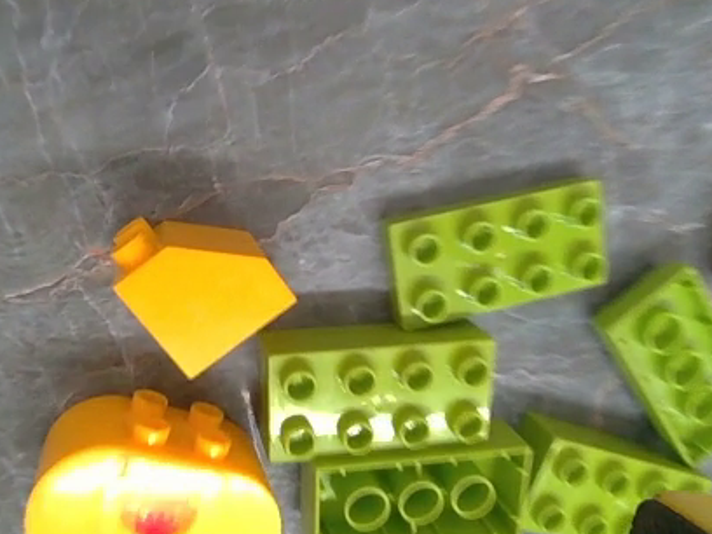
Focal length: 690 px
Q: If the orange lego at (203, 288) tows the small green brick at (358, 388) behind it, which way is the pair heading in the image, left or right?
(A) left
(B) right
A: A
Q: Consider two statements: the small green brick at (358, 388) is to the right of the orange lego at (203, 288), and the small green brick at (358, 388) is to the left of the orange lego at (203, 288). Which statement fails, the second claim or the first claim?
(A) the first claim
(B) the second claim
A: B
